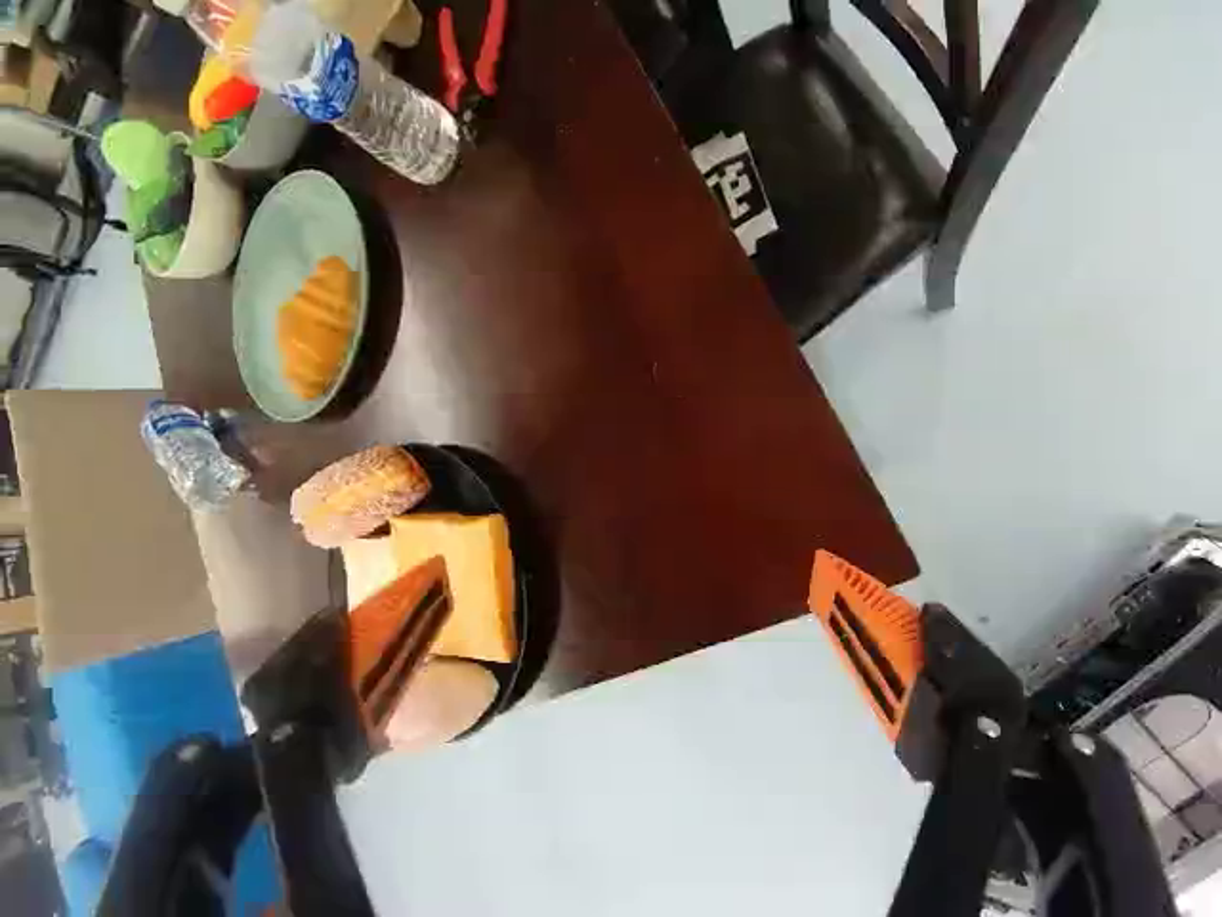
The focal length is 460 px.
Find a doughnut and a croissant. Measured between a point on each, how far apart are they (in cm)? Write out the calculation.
Doughnut: pixel (358, 497), depth ≈ 35.8 cm
Croissant: pixel (319, 329), depth ≈ 42.7 cm
Gap across the image ≈ 17.3 cm
Depth gap = 42.7 - 35.8 = 6.9 cm
Straight-line distance = √(gap across the image² + depth gap²) = √(17.3² + 6.9²) = 18.6 cm
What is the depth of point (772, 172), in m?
0.547
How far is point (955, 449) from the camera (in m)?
0.823
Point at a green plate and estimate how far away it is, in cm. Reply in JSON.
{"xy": [256, 323], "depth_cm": 52.4}
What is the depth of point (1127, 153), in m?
0.705
